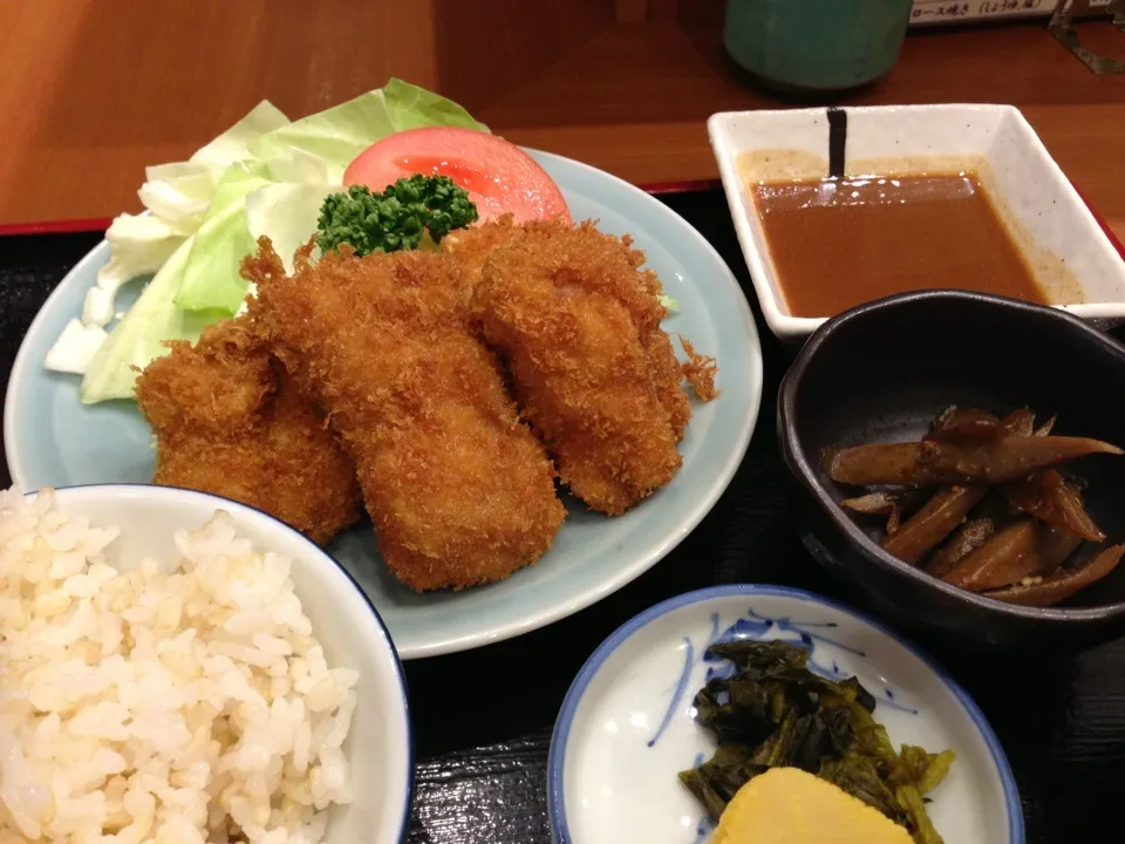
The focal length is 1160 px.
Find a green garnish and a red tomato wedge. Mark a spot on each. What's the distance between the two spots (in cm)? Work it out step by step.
Green garnish: pixel (394, 215), depth ≈ 33.9 cm
Red tomato wedge: pixel (468, 169), depth ≈ 37.4 cm
Gap in the image plane ≈ 2.8 cm
Depth gap = 37.4 - 33.9 = 3.5 cm
Straight-line distance = √(gap in the image plane² + depth gap²) = √(2.8² + 3.5²) = 4.5 cm
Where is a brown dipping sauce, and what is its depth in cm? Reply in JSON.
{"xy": [886, 240], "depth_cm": 35.7}
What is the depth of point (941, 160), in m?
0.376
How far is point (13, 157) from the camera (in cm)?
43.0
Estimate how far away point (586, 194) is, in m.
0.375
